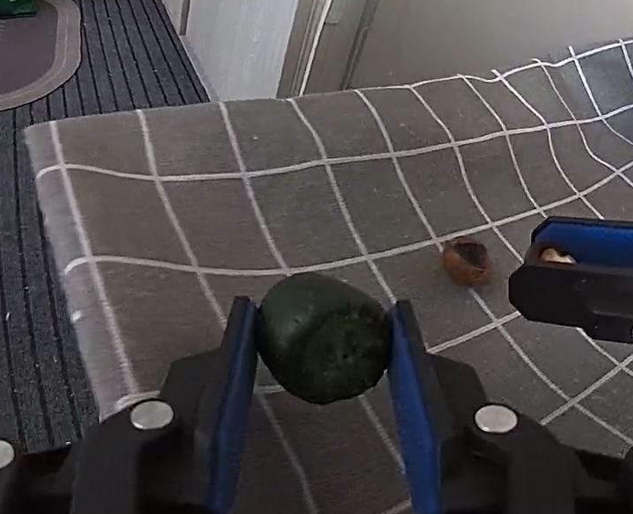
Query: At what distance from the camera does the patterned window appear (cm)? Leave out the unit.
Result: not visible
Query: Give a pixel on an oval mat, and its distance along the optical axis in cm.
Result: x=1, y=54, 92.7 centimeters
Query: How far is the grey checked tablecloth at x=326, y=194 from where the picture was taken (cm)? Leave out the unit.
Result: 19.7
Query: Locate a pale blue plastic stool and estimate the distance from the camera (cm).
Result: no pale blue plastic stool in view
